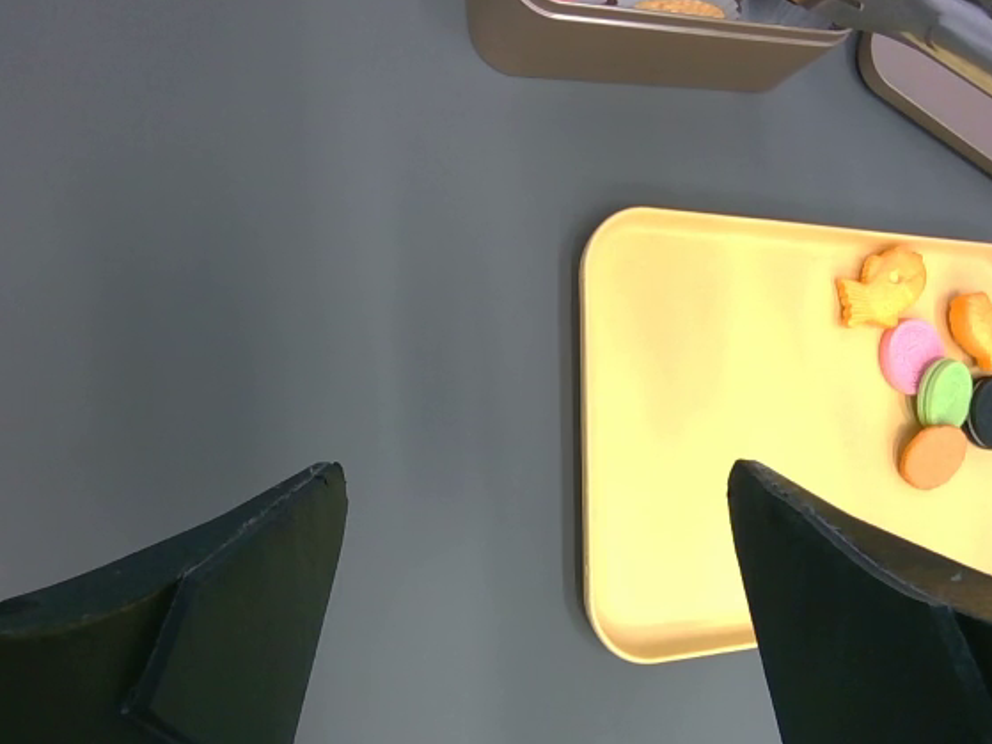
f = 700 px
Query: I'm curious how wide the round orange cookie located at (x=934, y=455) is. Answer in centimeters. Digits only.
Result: 4.3
